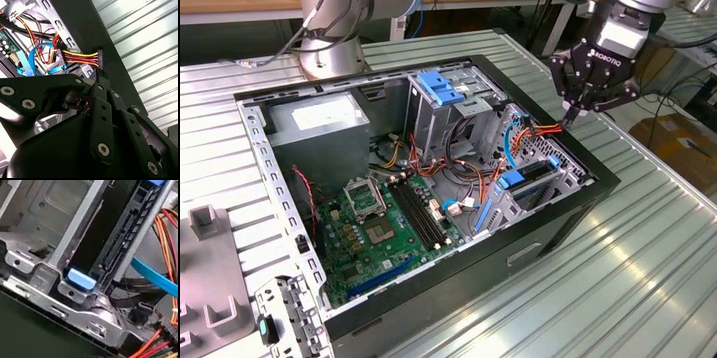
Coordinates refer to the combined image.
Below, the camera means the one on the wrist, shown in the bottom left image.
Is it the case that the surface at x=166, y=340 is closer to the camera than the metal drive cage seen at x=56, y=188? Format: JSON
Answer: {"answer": true}
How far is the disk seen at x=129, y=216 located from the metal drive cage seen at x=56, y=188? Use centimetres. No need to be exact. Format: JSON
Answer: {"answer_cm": 16}
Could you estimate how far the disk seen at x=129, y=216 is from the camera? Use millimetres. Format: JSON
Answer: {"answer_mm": 205}
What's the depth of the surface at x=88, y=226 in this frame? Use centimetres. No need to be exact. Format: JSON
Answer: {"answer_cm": 21}
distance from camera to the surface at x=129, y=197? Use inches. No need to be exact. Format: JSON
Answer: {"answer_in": 8}
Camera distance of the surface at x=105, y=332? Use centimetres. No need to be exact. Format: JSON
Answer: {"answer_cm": 20}
